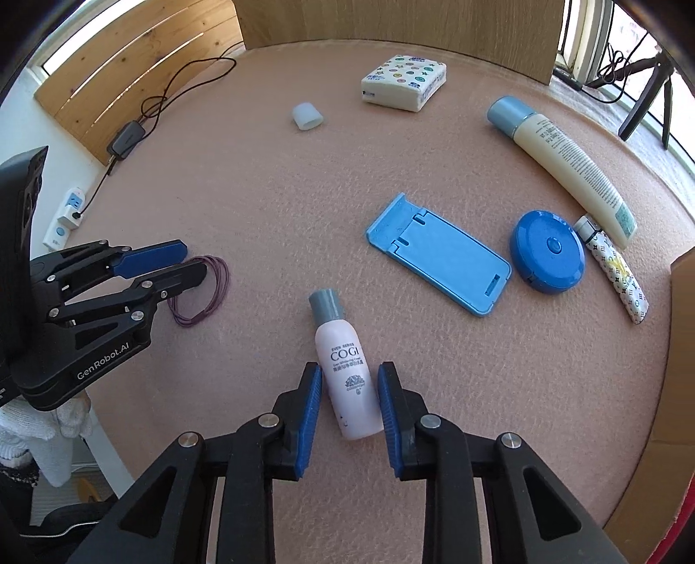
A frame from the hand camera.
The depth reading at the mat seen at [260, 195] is 17.7 centimetres.
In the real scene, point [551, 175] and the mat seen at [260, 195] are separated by 21.9 centimetres, point to point.
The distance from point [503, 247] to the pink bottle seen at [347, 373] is 11.1 centimetres.
